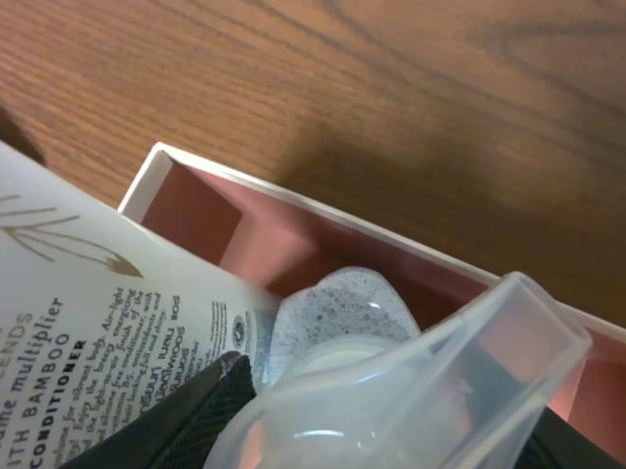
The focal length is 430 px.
Input: distance from the point at x=504, y=29 to the point at x=419, y=234 (inches)?
Output: 5.2 inches
Input: What's the depth to the point at x=469, y=251 (inches)?
Output: 8.5 inches
Input: Work out how far the point at x=263, y=227 is from the point at x=316, y=67. Answer in inches.
Output: 4.0 inches
Input: Tell me the distance from the viewpoint to the point at x=419, y=234. Answer in inches.
Output: 8.8 inches
Input: Depth of the point at x=316, y=67 from the viewer (inches)?
Output: 10.0 inches
Input: what depth is the point at x=504, y=29 at
Answer in inches.
Output: 9.4 inches
Input: please estimate depth for the point at x=263, y=227
Answer in inches.
Output: 9.2 inches
